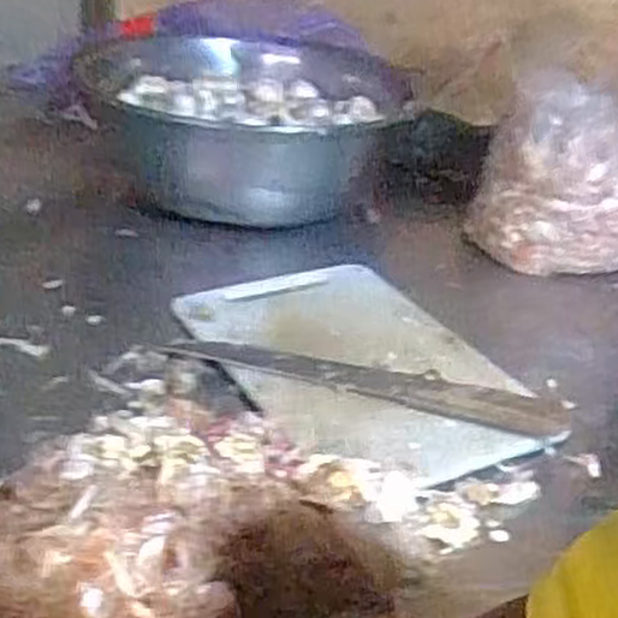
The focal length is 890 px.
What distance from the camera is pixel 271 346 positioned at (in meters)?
0.838

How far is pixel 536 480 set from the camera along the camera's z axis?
73.0cm

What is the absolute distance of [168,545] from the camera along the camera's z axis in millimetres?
566

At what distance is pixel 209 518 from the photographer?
1.982 feet

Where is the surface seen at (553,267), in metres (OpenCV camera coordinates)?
(0.291, -0.049, 1.048)

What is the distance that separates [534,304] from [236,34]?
1.887ft

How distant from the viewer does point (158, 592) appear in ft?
1.769

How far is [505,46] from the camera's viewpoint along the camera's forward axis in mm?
1417

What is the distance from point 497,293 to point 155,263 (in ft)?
1.360

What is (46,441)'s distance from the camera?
27.66 inches

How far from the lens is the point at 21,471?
662 millimetres

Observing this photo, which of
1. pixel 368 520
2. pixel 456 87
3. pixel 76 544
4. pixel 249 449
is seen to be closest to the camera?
pixel 76 544

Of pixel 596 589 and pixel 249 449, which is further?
pixel 249 449

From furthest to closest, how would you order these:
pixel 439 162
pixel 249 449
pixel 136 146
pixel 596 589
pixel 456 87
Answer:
pixel 456 87 → pixel 439 162 → pixel 136 146 → pixel 249 449 → pixel 596 589

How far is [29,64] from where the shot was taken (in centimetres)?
156.1

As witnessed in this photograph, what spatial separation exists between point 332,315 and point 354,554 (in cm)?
33.0

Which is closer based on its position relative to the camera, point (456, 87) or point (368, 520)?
point (368, 520)

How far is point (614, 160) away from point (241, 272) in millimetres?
472

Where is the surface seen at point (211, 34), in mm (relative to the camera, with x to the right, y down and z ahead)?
(-137, -385, 1250)

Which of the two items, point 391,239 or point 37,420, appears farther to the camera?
point 391,239

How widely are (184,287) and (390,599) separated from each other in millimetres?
614

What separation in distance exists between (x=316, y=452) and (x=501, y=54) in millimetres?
945

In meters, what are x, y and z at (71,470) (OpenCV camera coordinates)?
(-0.174, 0.119, 0.663)
